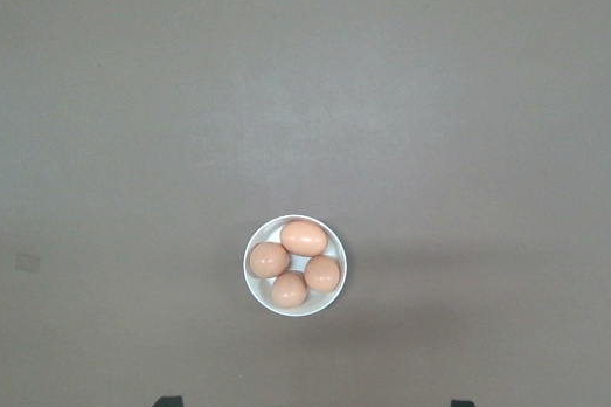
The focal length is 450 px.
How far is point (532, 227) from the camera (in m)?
0.57
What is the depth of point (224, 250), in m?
0.57
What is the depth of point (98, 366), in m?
0.59
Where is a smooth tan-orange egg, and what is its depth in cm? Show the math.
Pixel: (269, 256)
Edges: (250, 260), (289, 260)
Size in pixels = 289 - 250 = 39 px
True size: about 4.4 cm
Distance = focal length * true size / size in pixels = 450 * 4.4 / 39 = 50.8 cm
